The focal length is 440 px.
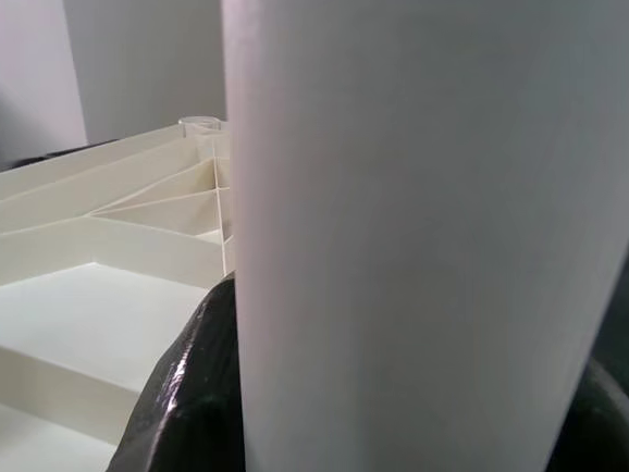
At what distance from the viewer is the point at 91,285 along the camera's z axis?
9.64 inches

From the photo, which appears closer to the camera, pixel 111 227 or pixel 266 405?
pixel 266 405

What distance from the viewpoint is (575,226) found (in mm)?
48

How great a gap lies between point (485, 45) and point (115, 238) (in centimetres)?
26.5

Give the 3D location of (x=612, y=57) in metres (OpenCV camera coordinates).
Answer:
(0.028, -0.017, 0.041)

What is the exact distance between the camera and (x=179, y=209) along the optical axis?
318 mm

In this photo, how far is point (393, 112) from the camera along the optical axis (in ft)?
0.14

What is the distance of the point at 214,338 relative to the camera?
6.3cm

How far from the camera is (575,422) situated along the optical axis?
0.194 ft

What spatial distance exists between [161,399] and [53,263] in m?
0.24

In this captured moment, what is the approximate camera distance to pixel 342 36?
43mm

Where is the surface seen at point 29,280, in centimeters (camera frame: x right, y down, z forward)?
(-16.1, 2.5, 24.7)

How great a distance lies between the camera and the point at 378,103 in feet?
0.14

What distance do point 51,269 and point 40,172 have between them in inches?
4.87

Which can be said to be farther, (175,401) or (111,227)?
(111,227)
